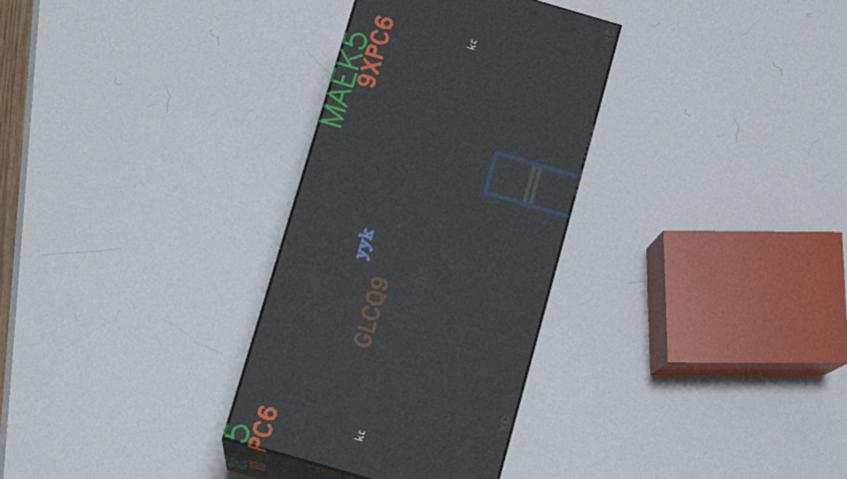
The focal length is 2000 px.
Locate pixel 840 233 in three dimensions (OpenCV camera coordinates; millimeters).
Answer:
(111, -2, 530)

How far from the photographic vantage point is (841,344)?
52.4 centimetres

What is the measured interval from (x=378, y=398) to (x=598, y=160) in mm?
128

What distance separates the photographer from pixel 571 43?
1.570 ft

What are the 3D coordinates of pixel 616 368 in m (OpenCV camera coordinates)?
(0.053, 0.035, 0.543)

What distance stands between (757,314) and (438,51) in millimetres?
117

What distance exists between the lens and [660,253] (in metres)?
0.530

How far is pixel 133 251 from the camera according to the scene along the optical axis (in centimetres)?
53.9

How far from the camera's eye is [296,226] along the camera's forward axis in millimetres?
464

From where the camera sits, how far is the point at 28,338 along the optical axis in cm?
53.2

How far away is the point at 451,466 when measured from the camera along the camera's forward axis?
455mm

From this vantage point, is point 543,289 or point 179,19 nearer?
point 543,289

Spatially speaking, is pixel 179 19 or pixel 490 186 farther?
pixel 179 19

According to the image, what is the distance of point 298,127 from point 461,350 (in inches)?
4.47

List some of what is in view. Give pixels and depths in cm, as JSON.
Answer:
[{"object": "block", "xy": [746, 302], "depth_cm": 52.4}]

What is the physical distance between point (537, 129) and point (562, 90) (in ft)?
0.038

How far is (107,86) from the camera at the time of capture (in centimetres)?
54.8

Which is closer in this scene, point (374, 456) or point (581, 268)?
point (374, 456)
